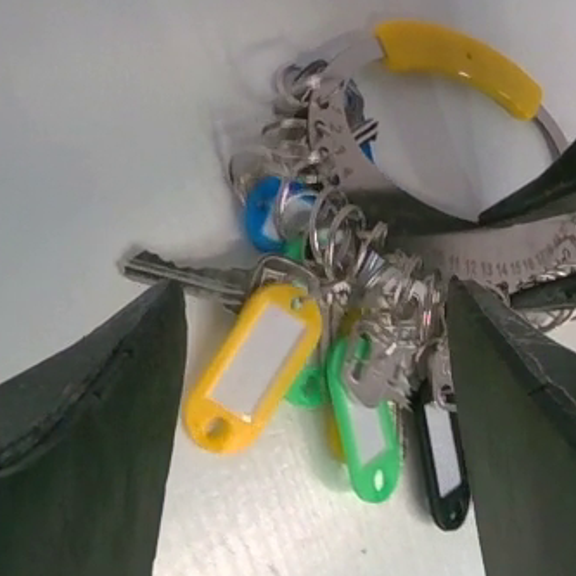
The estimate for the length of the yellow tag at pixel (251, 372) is five centimetres.
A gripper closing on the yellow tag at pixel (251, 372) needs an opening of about two centimetres.
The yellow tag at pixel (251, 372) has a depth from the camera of twenty centimetres.
